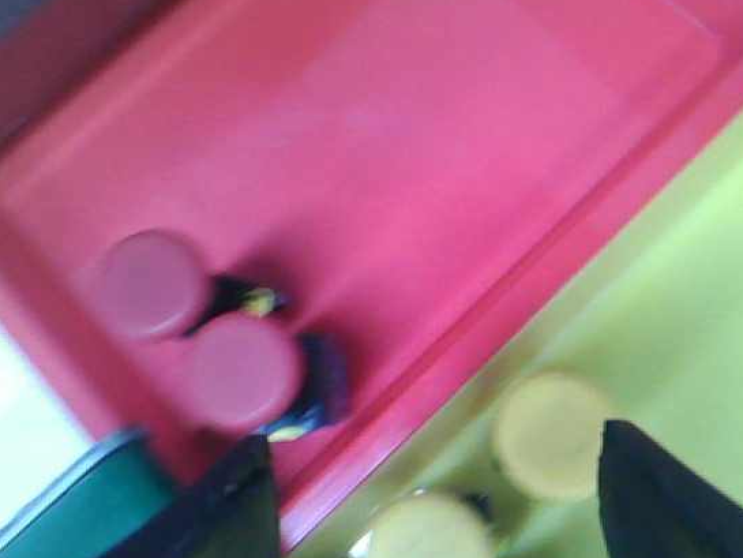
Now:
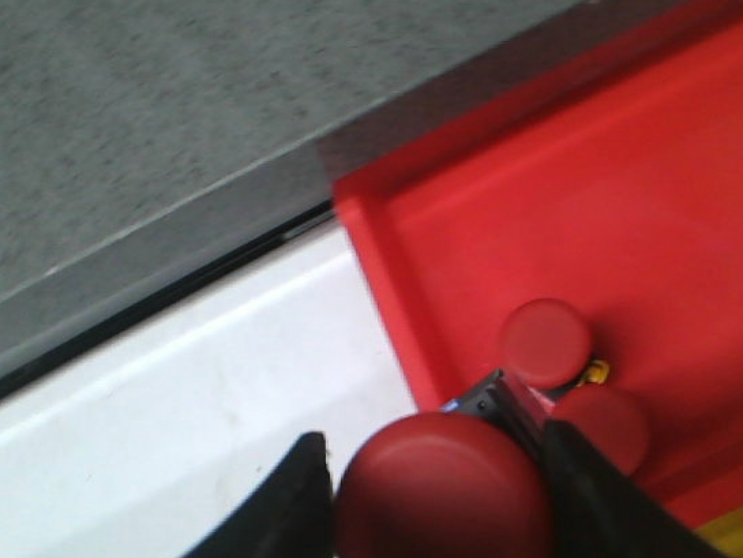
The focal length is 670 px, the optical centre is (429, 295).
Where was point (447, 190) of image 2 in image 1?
[55, 142]
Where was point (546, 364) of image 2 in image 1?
[160, 312]
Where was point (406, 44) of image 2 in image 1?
out of view
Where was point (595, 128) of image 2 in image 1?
[213, 29]
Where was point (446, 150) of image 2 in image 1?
[33, 92]
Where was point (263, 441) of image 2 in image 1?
out of view
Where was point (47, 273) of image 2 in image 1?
out of view
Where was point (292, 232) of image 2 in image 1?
out of view
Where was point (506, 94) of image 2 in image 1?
[72, 2]
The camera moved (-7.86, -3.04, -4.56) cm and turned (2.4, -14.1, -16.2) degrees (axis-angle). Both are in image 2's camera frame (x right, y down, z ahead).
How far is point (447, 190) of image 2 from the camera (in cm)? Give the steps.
Same point in image 1: (55, 142)
Lens distortion: small
With the camera's turn undone = (55, 142) rotated by (-2.4, 14.1, 16.2) degrees = (295, 117)
Disparity in x = 295 - 447 = -152 px
Pixels from centre = 295 - 429 = -134 px
Depth = (focal length * move right - pixels from centre * move ahead) / disparity = (670 * (-7.86) - (-134) * (-4.56)) / (-152) = (-5266.2 - 611.04) / (-152) = -5877.24 / (-152) = 38.7 cm
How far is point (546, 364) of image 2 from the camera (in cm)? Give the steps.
Same point in image 1: (160, 312)
Lens distortion: small
With the camera's turn undone = (160, 312) rotated by (-2.4, 14.1, 16.2) degrees = (337, 289)
Disparity in x = 337 - 546 = -209 px
Pixels from centre = 337 - 429 = -92 px
Depth = (focal length * move right - pixels from centre * move ahead) / disparity = (670 * (-7.86) - (-92) * (-4.56)) / (-209) = (-5266.2 - 419.52) / (-209) = -5685.72 / (-209) = 27.2 cm
